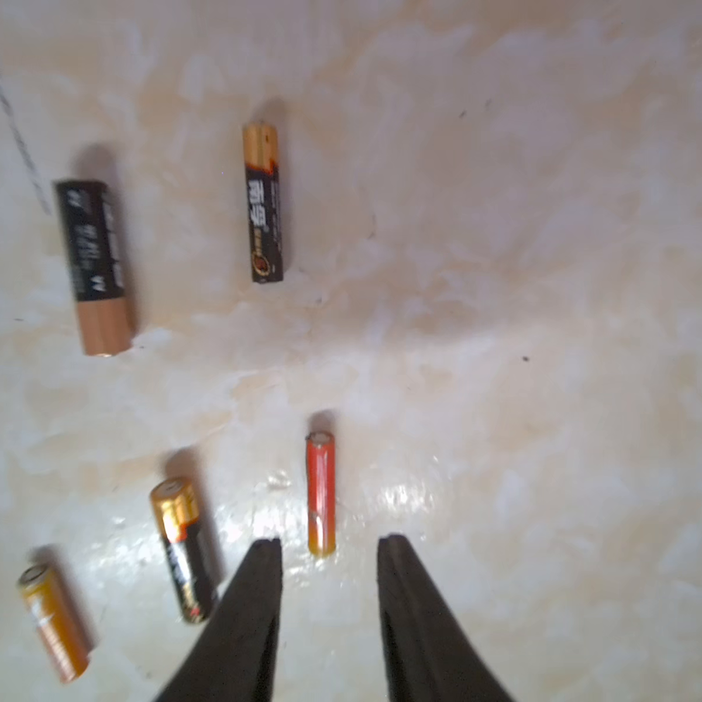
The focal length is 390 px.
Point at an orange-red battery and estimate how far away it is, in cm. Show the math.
Position in the image: (319, 442)
Endpoints: (320, 431), (322, 556)
Size in the image = √((322 − 320)² + (556 − 431)²) = 125 px
Real size ≈ 4.4 cm
Distance = focal length × real size / size in the image = 390 × 4.4 / 125 = 13.7 cm
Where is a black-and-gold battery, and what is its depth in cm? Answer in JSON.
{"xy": [175, 495], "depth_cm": 13.6}
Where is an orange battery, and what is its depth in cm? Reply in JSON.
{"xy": [38, 583], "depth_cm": 14.3}
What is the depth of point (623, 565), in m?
0.164
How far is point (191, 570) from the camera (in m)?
0.140
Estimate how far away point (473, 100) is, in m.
0.125
